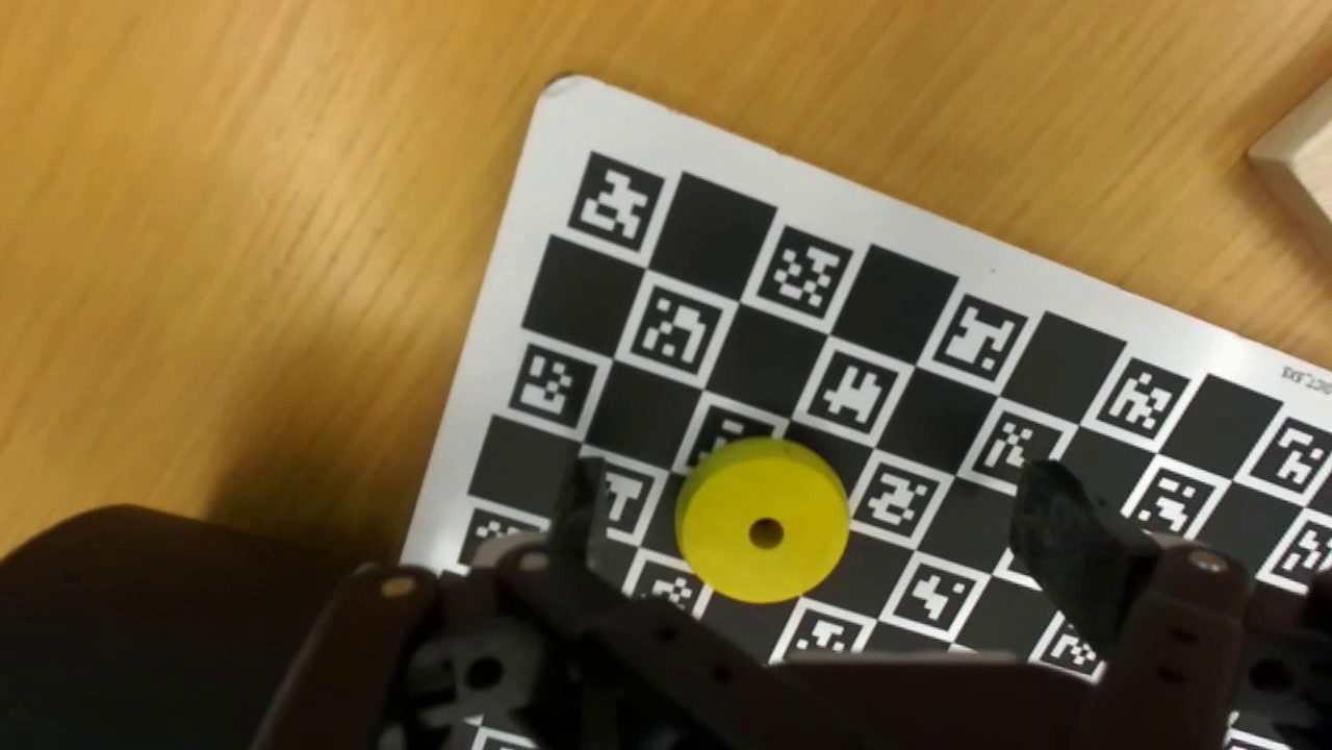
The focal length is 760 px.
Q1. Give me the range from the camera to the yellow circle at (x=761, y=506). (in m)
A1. 0.159

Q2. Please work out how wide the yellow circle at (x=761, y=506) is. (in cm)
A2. 3.6

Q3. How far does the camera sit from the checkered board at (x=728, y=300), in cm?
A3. 15.5

